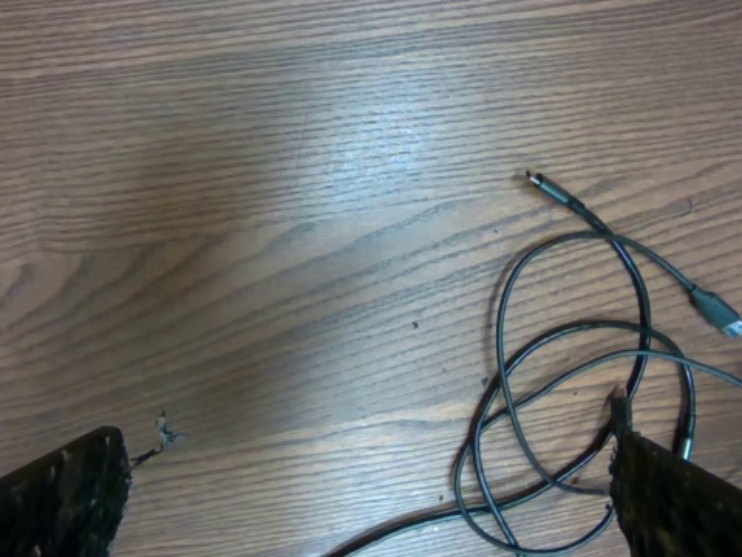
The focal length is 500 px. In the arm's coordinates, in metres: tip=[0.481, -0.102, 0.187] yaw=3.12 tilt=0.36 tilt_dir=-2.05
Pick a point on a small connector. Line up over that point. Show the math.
Small connector: pixel (713, 308)
Where the gripper would land: (320, 291)
Offset right in the picture ≈ 0.245 m
Offset up in the picture ≈ -0.013 m
Picture right, in the arm's axes = (cos(yaw), sin(yaw)) = (cos(3.12), sin(3.12)) = (-1.000, 0.022)
Picture up, in the arm's axes = (-sin(yaw), cos(yaw)) = (-0.022, -1.000)
Move = offset right × picture right + offset up × picture up = 0.245 × (-1.000, 0.022) + (-0.013) × (-0.022, -1.000) = (-0.245, 0.018) m
Target = tip + move = (0.481, -0.102) + (-0.245, 0.018) = (0.236, -0.084) m
Length of the move = √((-0.245)² + 0.018²) = 0.246 m
Lined up already (within 0.02 m)? 0.246 ≥ 0.02, so no
